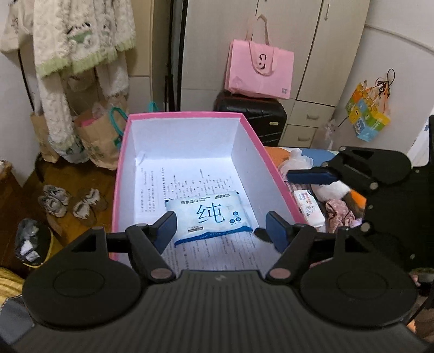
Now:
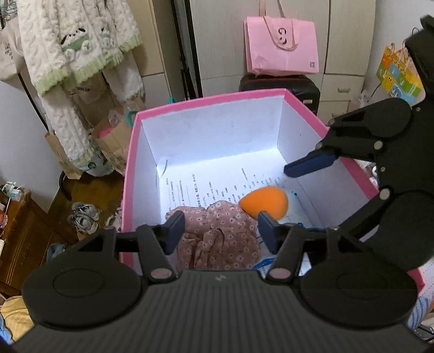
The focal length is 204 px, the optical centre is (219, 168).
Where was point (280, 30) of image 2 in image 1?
[261, 56]
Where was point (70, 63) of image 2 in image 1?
[71, 53]
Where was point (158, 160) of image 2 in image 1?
[138, 153]
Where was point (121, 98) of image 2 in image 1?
[107, 93]
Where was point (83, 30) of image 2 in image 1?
[88, 25]
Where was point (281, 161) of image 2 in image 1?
[232, 168]
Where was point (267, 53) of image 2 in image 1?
[244, 75]
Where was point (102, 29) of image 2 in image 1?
[104, 26]
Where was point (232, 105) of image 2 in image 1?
[199, 120]
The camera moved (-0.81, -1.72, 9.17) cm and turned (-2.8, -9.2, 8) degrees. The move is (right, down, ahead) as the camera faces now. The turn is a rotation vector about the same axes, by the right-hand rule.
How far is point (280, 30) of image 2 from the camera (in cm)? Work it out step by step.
Same point in image 1: (261, 56)
Lens distortion: too large to triangulate
Depth ~ 68.7 cm
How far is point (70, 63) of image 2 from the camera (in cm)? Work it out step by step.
Same point in image 1: (71, 53)
Lens distortion: too large to triangulate
Depth ~ 46.8 cm
